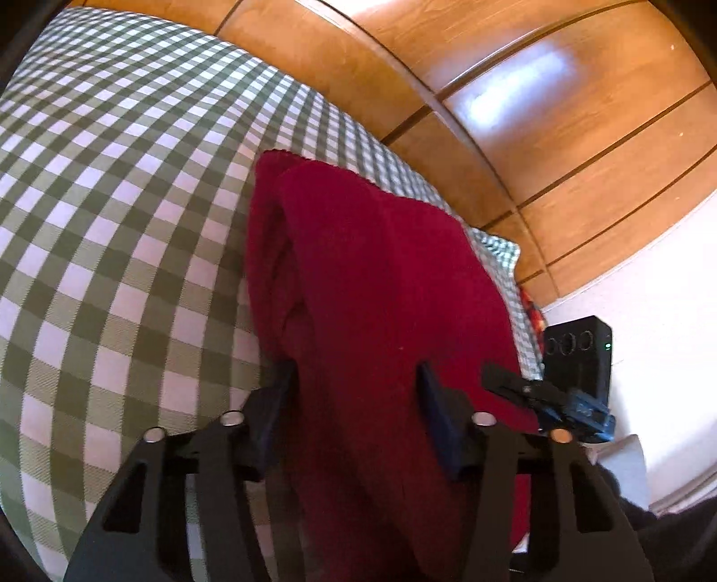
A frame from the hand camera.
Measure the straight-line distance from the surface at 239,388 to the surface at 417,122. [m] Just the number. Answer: 0.503
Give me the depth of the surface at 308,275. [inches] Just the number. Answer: 4.2
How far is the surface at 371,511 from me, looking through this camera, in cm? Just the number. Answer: 8.1
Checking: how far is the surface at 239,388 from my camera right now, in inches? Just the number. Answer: 3.7
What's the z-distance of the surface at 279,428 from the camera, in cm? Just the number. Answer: 8.2
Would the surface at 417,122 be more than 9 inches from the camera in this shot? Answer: yes
